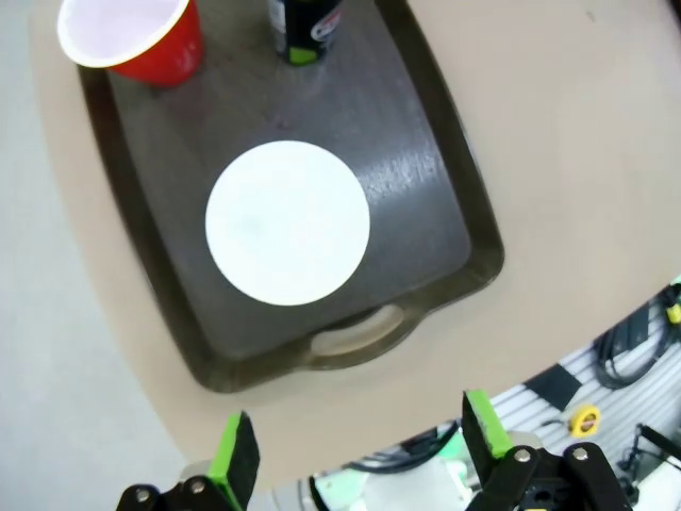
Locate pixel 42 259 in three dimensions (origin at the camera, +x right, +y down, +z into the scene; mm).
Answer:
(-998, -7, 1020)

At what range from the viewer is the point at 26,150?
0.96 m

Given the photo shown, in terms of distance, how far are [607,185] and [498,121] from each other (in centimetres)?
15.5

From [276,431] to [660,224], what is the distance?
0.51 metres

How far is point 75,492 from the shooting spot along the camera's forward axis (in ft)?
3.74

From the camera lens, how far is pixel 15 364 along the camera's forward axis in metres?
1.05

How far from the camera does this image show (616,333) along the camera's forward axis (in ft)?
1.72

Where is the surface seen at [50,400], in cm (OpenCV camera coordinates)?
(-108.2, 52.1, 108.5)

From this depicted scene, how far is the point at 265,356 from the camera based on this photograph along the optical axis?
323 mm

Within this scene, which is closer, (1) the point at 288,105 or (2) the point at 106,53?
(2) the point at 106,53

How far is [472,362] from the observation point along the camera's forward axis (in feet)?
1.16

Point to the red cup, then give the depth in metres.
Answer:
[132,37], 0.187 metres

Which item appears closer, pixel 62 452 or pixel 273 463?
pixel 273 463

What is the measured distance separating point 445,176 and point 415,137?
4.2cm

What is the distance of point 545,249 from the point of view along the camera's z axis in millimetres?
348

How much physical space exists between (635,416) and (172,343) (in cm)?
84.8

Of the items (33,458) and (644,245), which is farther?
(33,458)

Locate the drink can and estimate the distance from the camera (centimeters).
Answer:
(304, 23), 21.8 centimeters

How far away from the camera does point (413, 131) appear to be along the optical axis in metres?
0.32
